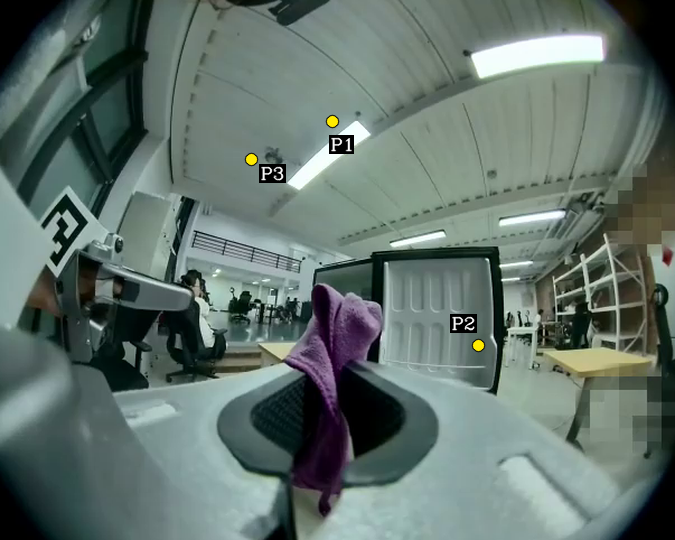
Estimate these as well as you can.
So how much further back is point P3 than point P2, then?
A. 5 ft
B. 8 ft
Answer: A
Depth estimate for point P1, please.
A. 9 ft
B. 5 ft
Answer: B
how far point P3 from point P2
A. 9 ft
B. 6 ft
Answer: A
